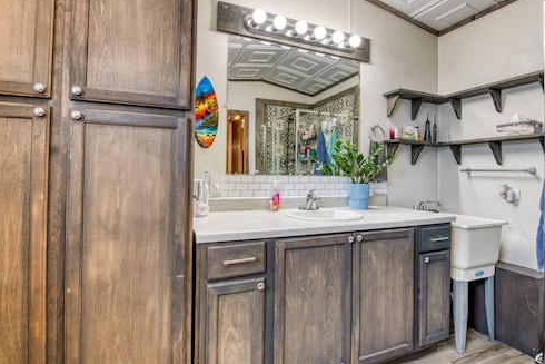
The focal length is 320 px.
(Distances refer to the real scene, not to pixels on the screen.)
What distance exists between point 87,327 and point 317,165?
67.5 inches

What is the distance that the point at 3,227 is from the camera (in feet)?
3.73

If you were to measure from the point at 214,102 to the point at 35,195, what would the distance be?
1.17 meters

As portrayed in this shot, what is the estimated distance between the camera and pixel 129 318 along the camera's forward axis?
1.31 meters

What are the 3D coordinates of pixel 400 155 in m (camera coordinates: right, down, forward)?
(1.12, -0.24, 2.75)

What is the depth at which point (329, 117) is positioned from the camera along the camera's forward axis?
2437mm

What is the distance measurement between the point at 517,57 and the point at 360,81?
3.83 ft

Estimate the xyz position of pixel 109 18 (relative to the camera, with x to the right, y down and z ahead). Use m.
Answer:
(-0.63, -0.63, 1.22)

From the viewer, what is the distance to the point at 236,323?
4.86 ft

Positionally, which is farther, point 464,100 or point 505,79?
point 464,100

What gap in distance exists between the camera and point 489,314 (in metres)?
2.26

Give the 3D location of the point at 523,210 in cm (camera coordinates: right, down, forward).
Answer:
(187, 21, 235)

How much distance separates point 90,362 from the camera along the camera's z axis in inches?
50.0

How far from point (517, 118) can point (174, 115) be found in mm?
2385

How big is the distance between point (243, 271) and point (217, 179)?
2.64ft

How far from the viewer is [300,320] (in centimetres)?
161

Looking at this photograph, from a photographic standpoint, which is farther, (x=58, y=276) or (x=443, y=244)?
(x=443, y=244)

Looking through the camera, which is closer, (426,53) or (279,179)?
(279,179)

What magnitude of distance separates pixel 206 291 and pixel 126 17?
1.17m

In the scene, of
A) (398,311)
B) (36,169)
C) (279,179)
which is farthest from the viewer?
(279,179)

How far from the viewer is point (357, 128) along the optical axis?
2.53 metres

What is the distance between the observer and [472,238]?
2052mm

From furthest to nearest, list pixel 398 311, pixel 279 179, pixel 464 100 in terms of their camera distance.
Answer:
pixel 464 100
pixel 279 179
pixel 398 311
